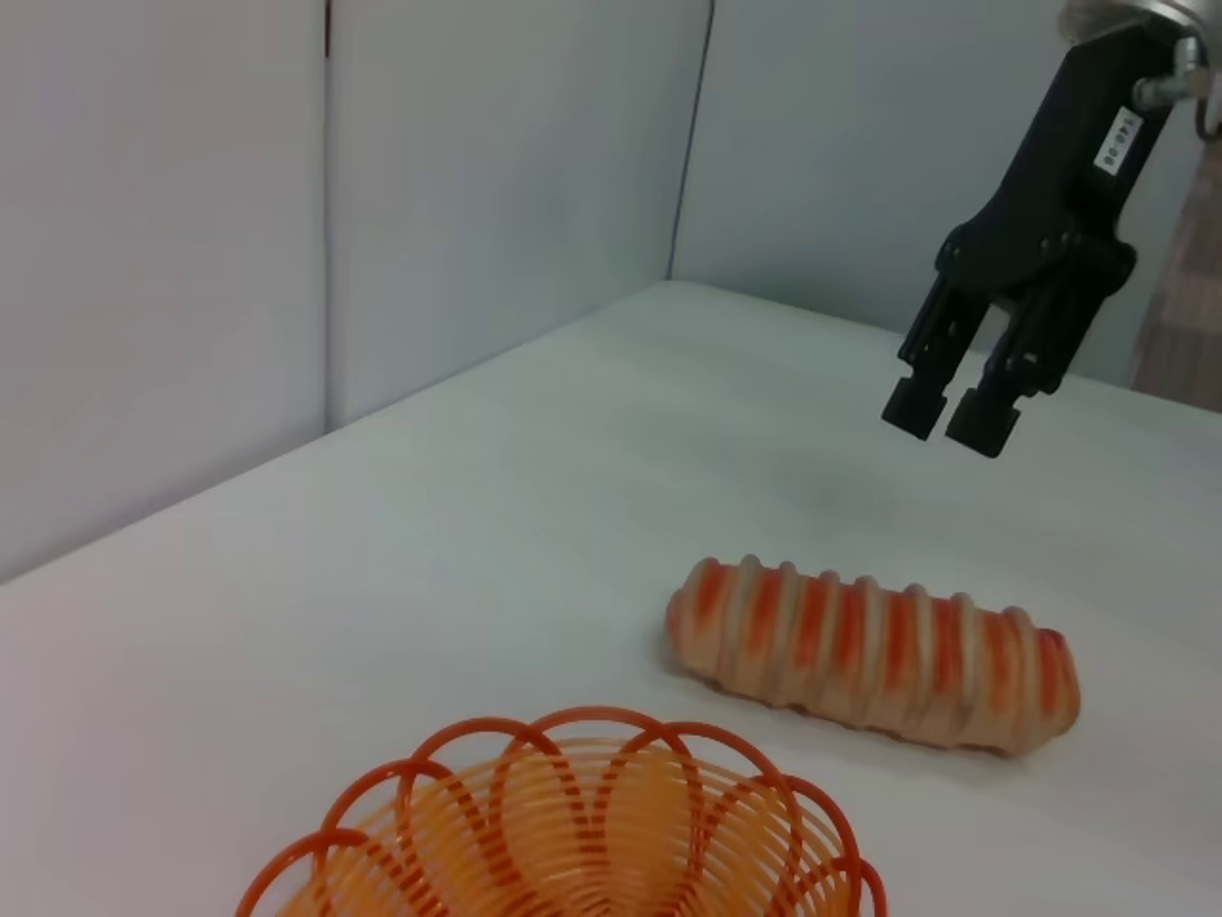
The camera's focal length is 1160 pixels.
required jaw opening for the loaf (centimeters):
5.0
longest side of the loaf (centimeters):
14.3
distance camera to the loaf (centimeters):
39.5
